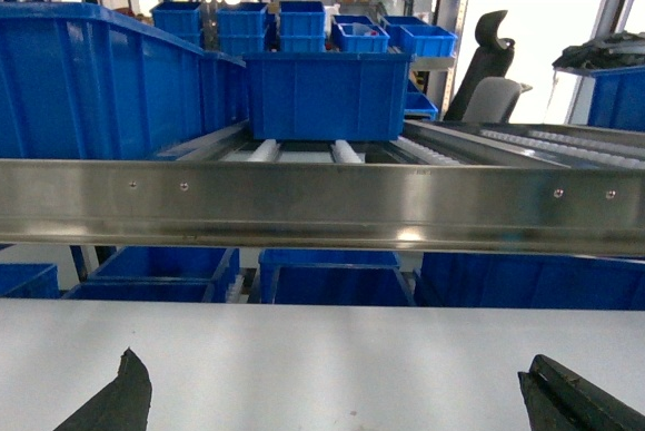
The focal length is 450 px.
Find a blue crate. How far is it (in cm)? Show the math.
Position in the image: (293, 106)
Endpoints: (250, 96), (403, 97)
Span in pixels = √((403 - 250)² + (97 - 96)²) = 153 px
Real span ≈ 31.0 cm
Distance = focal length · real span / span in pixels = 450 · 31.0 / 153 = 91.2 cm
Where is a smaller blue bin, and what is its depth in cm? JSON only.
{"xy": [33, 286], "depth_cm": 129.3}
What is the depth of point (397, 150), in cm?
86.6
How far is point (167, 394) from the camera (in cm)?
44.1
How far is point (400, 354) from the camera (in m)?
0.501
